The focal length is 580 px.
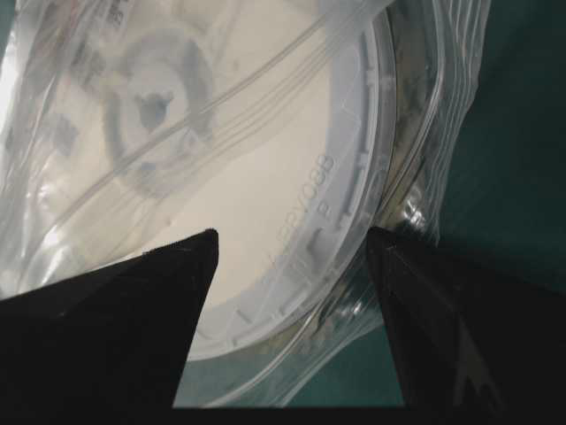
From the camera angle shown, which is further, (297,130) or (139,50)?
(139,50)

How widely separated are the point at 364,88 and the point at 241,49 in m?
0.047

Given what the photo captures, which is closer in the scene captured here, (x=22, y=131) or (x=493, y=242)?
(x=493, y=242)

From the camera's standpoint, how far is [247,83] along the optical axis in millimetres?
190

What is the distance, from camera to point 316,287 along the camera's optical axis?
0.182 m

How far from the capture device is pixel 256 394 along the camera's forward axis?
201mm

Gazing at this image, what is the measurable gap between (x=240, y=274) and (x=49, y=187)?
0.367 feet

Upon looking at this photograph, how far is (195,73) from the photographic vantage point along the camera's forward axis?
202 millimetres

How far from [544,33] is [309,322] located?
107 mm

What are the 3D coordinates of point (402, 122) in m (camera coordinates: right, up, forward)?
(0.035, 0.028, 0.162)

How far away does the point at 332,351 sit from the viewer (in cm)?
18.3

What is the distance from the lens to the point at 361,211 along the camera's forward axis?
0.171 meters

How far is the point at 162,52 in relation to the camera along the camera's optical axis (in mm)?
210

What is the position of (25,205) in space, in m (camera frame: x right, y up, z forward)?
(-0.118, 0.007, 0.268)

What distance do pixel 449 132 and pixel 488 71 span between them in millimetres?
18

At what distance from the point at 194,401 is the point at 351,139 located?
11.6cm

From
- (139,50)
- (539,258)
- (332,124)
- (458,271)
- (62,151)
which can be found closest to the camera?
(458,271)

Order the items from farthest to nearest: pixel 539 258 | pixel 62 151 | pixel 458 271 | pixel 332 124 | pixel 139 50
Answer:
pixel 62 151 > pixel 139 50 > pixel 332 124 > pixel 539 258 > pixel 458 271

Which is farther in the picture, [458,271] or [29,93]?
[29,93]

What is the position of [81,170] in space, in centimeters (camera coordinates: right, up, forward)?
(-8.3, 2.1, 24.1)

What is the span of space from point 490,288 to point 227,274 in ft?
0.385

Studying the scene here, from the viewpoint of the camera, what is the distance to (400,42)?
16.0 cm

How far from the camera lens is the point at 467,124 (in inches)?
6.07
